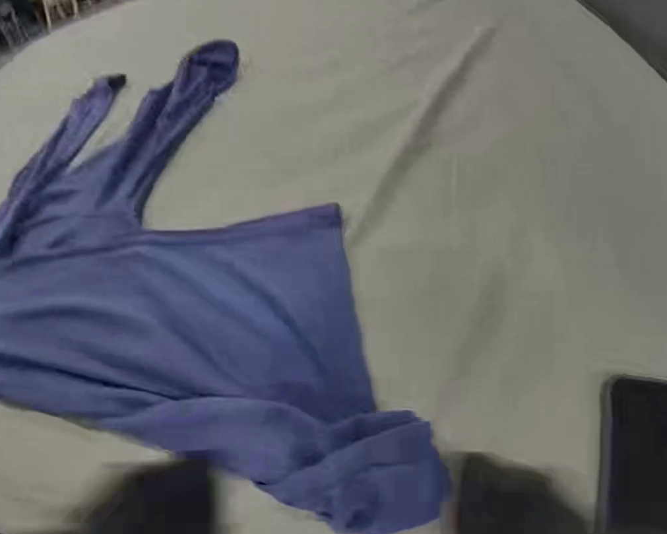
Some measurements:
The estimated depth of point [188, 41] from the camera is 61.3 centimetres.
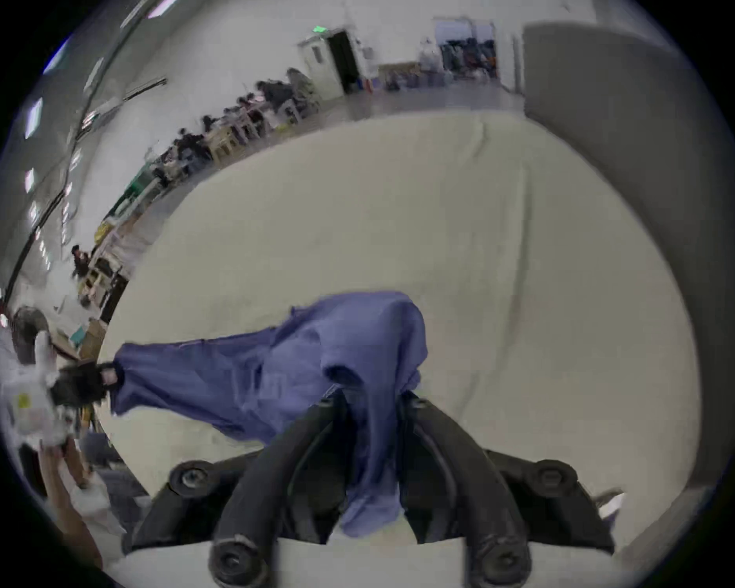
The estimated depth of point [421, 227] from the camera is 35.9 centimetres.
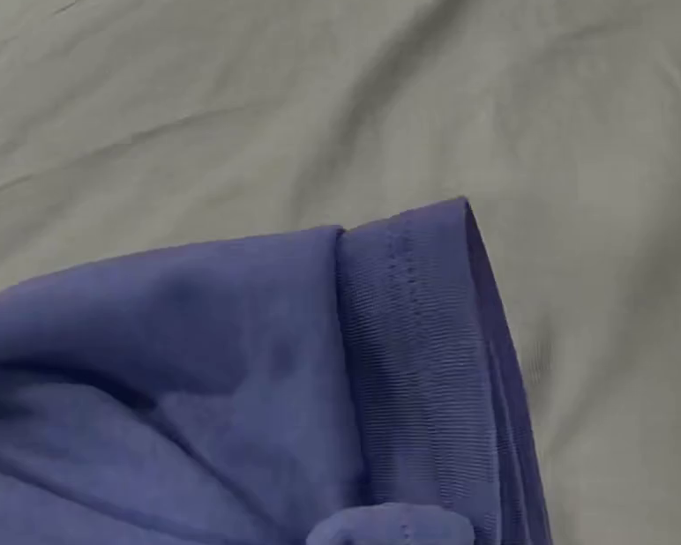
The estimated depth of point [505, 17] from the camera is 19.5 centimetres.
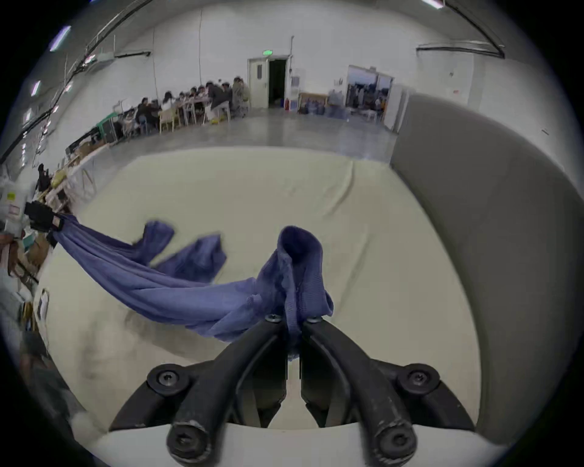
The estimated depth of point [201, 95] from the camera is 312.1 centimetres.
